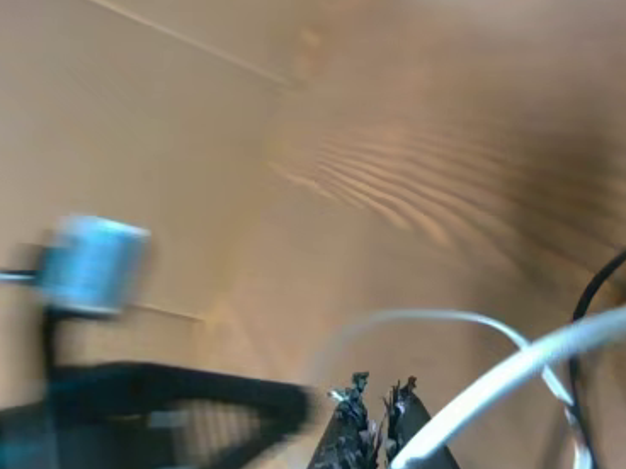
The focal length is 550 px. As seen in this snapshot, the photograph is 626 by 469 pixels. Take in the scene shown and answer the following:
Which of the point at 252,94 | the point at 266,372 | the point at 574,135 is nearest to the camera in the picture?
the point at 574,135

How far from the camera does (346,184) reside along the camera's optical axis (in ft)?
1.83

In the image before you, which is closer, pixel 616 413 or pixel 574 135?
pixel 616 413

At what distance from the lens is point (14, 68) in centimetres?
72.1

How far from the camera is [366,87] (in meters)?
0.58

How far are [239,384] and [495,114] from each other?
0.25 metres

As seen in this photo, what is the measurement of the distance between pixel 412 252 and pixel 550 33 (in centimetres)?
17.6

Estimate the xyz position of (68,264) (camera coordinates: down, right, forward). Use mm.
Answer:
(12, -97, 230)

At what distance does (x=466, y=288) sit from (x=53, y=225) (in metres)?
0.61

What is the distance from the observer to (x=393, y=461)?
0.239 ft

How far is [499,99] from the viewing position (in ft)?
1.21

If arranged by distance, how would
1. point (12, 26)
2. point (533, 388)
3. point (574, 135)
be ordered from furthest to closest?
point (12, 26)
point (574, 135)
point (533, 388)

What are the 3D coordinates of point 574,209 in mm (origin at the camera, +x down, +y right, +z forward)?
(-13, 139, 282)

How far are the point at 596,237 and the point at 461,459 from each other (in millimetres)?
144

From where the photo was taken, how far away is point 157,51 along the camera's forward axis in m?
0.76

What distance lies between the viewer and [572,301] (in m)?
0.27

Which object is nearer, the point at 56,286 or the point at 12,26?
the point at 56,286

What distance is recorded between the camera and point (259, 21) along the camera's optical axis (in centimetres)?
79.3

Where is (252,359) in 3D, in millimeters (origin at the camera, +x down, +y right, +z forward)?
(147, -69, 654)

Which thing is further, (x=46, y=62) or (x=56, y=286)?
(x=46, y=62)

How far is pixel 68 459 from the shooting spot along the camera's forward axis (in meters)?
0.19

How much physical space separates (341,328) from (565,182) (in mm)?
244

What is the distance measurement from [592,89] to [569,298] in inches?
4.67
